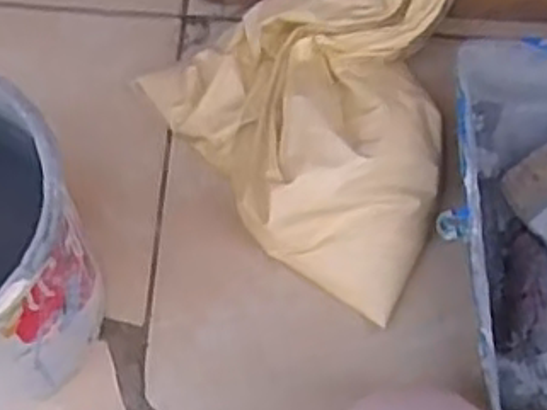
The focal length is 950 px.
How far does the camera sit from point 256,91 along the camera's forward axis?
2.342 feet

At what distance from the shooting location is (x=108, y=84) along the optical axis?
0.754 m

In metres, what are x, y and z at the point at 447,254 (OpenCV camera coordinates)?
(0.125, 0.036, 0.682)

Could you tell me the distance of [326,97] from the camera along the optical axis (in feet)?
2.276

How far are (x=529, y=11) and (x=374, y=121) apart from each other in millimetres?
169

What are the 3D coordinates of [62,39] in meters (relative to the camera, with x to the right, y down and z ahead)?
(-0.169, -0.131, 0.777)

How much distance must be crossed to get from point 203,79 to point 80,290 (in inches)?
7.93

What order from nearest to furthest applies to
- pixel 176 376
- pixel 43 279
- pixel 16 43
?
1. pixel 43 279
2. pixel 176 376
3. pixel 16 43

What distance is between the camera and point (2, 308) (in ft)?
1.631

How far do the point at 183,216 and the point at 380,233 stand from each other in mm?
147

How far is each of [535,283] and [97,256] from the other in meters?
0.312

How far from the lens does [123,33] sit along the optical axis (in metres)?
0.780

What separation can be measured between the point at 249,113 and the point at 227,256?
10.5cm

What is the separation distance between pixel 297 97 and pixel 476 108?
0.459ft

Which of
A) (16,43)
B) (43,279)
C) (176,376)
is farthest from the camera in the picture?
(16,43)

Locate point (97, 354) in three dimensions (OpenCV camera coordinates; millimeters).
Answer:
(-121, 104, 649)

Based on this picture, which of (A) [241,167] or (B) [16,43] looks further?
(B) [16,43]

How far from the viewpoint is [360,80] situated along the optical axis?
708 mm

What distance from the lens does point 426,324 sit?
667 mm

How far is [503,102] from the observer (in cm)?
71.7

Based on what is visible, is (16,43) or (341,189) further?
(16,43)

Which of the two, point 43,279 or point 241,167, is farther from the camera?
point 241,167

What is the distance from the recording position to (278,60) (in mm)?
718
